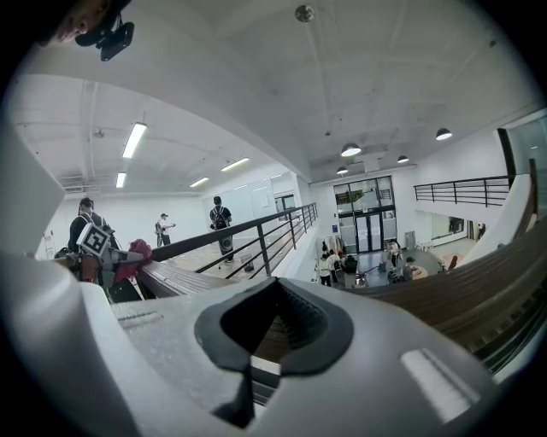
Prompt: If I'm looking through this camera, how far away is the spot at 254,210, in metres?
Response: 5.22 m

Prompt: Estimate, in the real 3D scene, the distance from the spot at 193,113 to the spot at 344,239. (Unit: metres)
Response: 8.15 m

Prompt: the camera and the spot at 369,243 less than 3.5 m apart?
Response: nope

